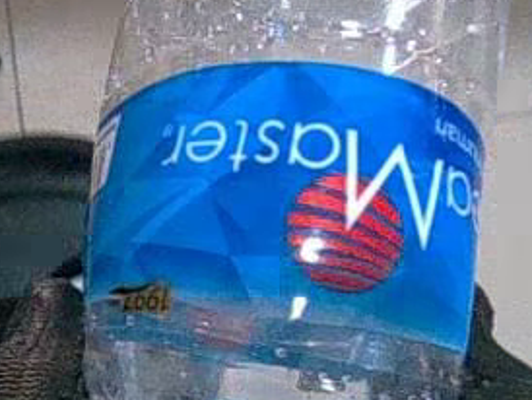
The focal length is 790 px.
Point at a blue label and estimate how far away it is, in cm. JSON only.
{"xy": [305, 193], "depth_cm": 6.9}
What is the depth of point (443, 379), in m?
0.07
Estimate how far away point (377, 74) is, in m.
0.07
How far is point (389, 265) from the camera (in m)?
0.07
